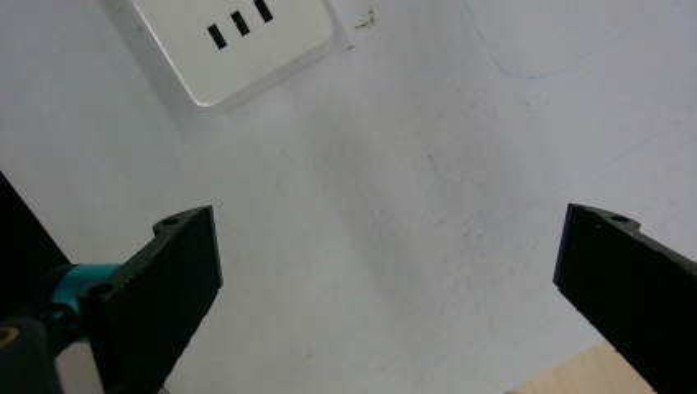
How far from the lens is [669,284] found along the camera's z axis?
0.065 m

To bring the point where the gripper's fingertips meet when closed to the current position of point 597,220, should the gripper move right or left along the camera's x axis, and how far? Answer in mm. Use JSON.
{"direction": "right", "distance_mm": 50}

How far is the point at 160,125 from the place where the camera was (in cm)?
21.9

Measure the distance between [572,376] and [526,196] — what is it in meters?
0.146

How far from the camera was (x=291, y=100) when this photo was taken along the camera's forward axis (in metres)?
0.221

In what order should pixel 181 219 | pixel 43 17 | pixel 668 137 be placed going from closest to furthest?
pixel 181 219 → pixel 43 17 → pixel 668 137

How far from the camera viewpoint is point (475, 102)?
0.745 ft

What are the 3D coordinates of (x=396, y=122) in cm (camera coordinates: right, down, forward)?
(3.1, -4.7, 22.6)

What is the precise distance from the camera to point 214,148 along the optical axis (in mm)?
223

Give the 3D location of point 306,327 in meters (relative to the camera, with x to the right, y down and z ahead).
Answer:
(-0.029, 0.090, 0.246)

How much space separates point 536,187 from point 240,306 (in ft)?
0.702

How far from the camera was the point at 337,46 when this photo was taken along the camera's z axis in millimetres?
217

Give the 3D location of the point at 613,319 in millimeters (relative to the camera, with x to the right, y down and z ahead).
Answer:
(59, 27, 79)

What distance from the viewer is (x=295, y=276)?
0.239 m

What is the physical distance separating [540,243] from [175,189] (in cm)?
24.5

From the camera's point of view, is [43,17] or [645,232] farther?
[645,232]

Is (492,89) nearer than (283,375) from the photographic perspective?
Yes

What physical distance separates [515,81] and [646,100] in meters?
0.091

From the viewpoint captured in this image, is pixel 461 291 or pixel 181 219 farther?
pixel 461 291

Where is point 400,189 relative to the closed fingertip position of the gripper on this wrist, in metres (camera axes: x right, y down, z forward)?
(0.025, -0.011, 0.121)

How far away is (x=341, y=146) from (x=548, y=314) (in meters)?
0.190

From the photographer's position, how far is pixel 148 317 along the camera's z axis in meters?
0.068

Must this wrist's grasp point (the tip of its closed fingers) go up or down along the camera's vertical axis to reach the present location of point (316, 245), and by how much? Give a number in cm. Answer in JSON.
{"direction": "down", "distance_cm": 2.6}

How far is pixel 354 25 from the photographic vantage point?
21.5 centimetres

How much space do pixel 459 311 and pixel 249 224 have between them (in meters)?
0.156

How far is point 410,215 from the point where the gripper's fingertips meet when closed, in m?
0.129

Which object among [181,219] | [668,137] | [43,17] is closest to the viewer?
[181,219]
